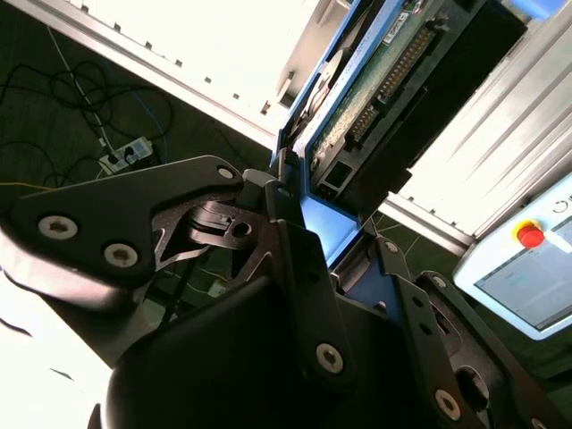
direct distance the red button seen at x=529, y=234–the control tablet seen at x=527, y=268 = 8.0 cm
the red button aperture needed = 3.3 cm
